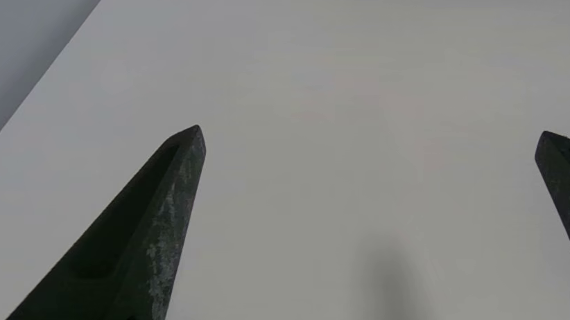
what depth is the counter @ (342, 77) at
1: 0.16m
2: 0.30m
2
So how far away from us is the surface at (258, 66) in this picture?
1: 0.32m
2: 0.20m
1
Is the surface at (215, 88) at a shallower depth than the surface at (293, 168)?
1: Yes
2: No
2
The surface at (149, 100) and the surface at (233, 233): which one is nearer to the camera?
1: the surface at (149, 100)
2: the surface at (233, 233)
2
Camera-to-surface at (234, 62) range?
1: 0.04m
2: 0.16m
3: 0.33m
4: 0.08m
3
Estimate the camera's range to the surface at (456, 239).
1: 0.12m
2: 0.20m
2
